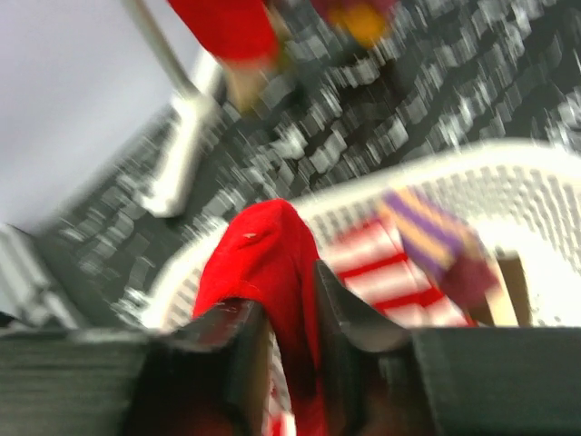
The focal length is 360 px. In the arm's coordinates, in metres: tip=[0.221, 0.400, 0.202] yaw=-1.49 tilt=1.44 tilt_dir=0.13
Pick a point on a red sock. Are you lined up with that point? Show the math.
Red sock: at (263, 259)
Spot straight below the gripper: (289, 268)
Offset right in the image: about 0.001 m
Offset up in the image: about -0.010 m, ignoring height (the point only appears above the landing spot because of the viewpoint)
Image right, in the arm's axes = (cos(yaw), sin(yaw)) = (cos(-1.49), sin(-1.49)) = (0.081, -0.997)
Image up, in the arm's axes = (-sin(yaw), cos(yaw)) = (0.997, 0.081)
Move = offset right * image right + offset up * image up = 0.001 * (0.081, -0.997) + (-0.010) * (0.997, 0.081) = (-0.010, -0.002) m
New position = tip + move = (0.221, 0.400) + (-0.010, -0.002) = (0.211, 0.398) m
Length of the move = sqrt((-0.010)^2 + (-0.002)^2) = 0.010 m
Lined up (within 0.02 m)? 0.010 < 0.02, so yes
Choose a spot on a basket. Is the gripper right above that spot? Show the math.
Basket: at (515, 190)
Spot straight below the gripper: (289, 268)
Offset right in the image: about 0.148 m
Offset up in the image: about 0.112 m
Image right, in the arm's axes = (cos(yaw), sin(yaw)) = (cos(-1.49), sin(-1.49)) = (0.081, -0.997)
Image up, in the arm's axes = (-sin(yaw), cos(yaw)) = (0.997, 0.081)
Move = offset right * image right + offset up * image up = 0.148 * (0.081, -0.997) + 0.112 * (0.997, 0.081) = (0.124, -0.138) m
New position = tip + move = (0.221, 0.400) + (0.124, -0.138) = (0.345, 0.262) m
Length of the move = sqrt(0.124^2 + (-0.138)^2) = 0.186 m
Lined up (within 0.02 m)? 0.186 >= 0.02, so no
